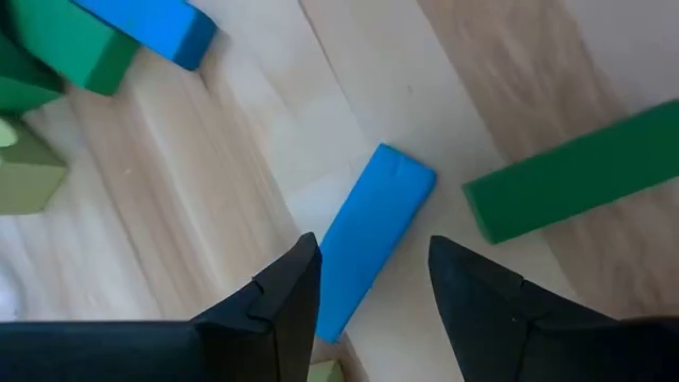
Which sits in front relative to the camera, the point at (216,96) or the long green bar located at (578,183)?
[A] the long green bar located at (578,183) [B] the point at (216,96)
A

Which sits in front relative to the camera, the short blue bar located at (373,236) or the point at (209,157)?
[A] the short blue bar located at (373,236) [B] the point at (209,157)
A

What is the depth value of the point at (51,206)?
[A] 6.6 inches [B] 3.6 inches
A

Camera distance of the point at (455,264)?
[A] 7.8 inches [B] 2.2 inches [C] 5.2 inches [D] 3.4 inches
D

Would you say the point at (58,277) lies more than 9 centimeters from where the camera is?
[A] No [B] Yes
B

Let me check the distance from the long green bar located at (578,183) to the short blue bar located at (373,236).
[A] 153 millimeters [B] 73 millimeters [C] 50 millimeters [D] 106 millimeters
B

